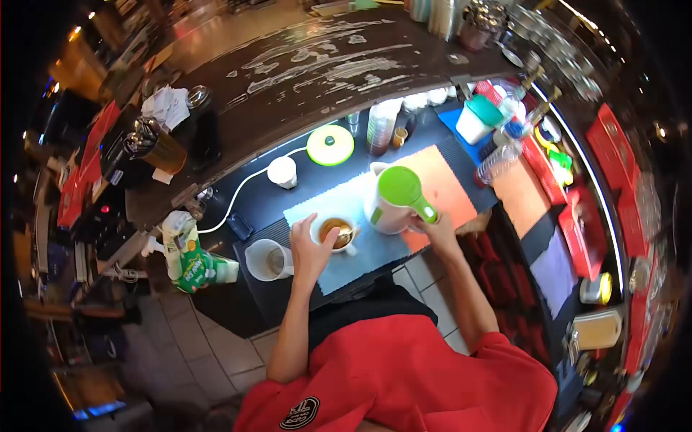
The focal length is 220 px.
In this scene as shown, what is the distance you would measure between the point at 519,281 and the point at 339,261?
88.2 centimetres

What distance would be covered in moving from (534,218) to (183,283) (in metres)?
1.206

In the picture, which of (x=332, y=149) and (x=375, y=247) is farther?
(x=332, y=149)

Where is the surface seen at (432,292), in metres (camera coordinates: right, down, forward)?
(0.571, 0.531, 1.440)

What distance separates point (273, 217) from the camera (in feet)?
2.219

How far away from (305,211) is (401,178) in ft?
1.102

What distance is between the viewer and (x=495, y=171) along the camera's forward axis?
0.665 meters

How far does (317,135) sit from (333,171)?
0.477 ft

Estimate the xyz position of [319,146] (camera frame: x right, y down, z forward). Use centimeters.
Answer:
(-11.1, -24.6, 72.3)

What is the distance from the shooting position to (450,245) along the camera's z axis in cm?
42.0

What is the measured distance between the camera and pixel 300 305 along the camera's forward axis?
1.232 ft

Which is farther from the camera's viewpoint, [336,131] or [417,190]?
[336,131]

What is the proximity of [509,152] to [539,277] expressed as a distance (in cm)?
52.2

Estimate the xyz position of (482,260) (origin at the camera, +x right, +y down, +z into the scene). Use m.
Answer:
(0.868, 0.280, 1.279)

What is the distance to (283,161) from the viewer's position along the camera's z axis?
2.070ft

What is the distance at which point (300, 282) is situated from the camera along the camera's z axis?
388 millimetres

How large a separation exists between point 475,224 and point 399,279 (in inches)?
29.53

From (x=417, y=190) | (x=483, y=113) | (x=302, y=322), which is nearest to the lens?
(x=302, y=322)

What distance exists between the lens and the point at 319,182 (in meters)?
0.717

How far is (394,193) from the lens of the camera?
0.463 meters

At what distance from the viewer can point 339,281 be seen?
628mm

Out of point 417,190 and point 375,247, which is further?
point 375,247

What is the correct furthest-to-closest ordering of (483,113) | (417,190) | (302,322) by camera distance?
(483,113) > (417,190) > (302,322)
